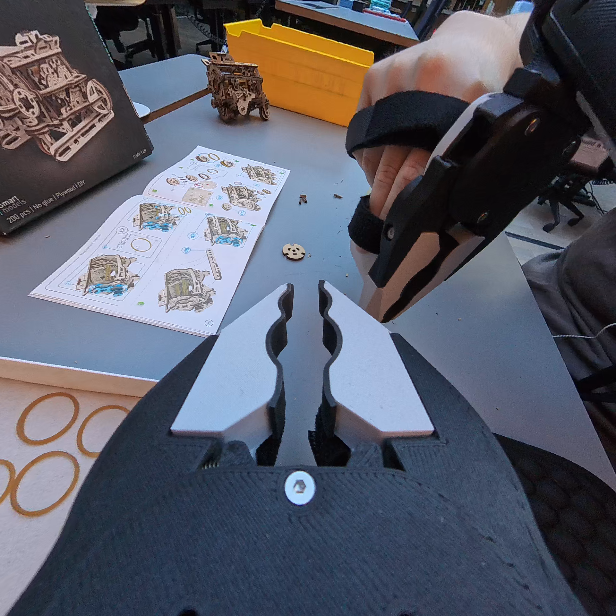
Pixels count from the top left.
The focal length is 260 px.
Need depth of the spot at pixel (x=158, y=327) from the camera. Tell me briefly.
That's 19.9 centimetres.
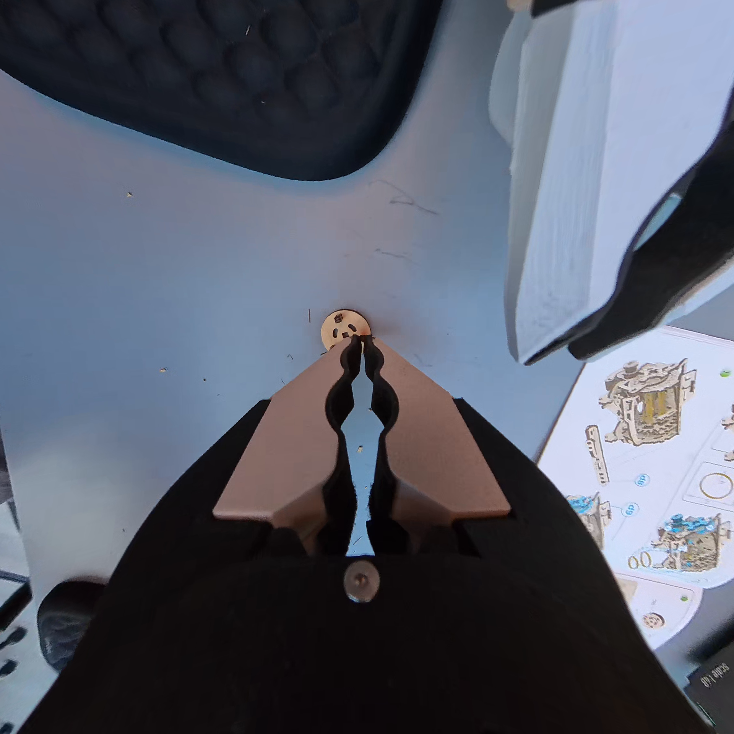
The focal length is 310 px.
Need depth of the spot at pixel (x=418, y=414) from the camera. Tell me briefly.
That's 9.0 centimetres.
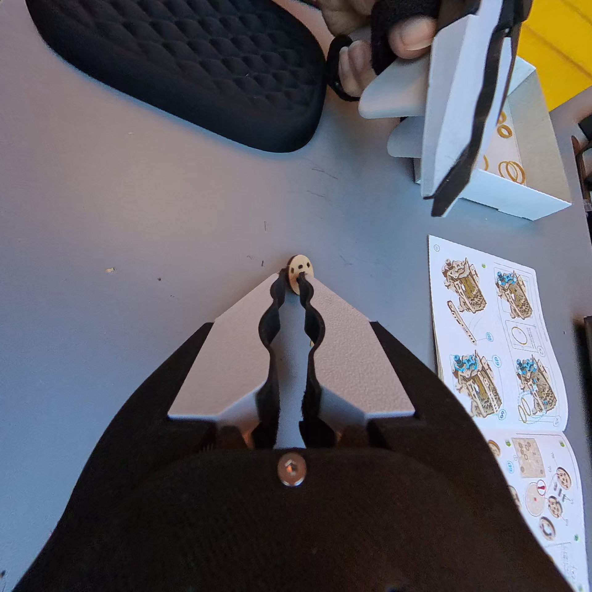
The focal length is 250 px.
Need depth of the spot at pixel (x=415, y=281) from the camera. Tell me briefly.
That's 20.4 centimetres.
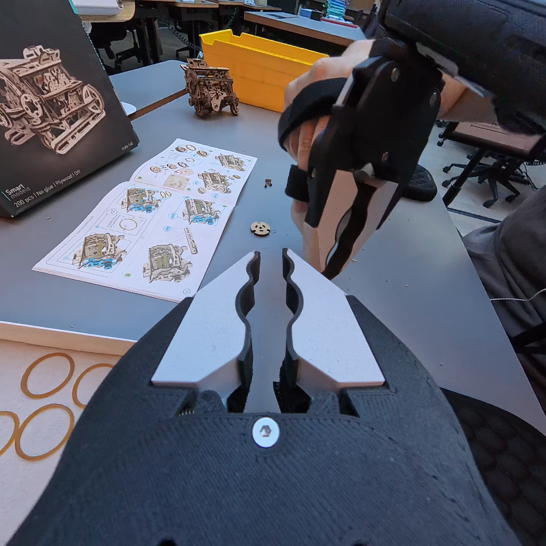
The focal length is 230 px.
Need depth of the spot at pixel (x=260, y=174) from the camera. Tell me briefly.
That's 36.9 centimetres.
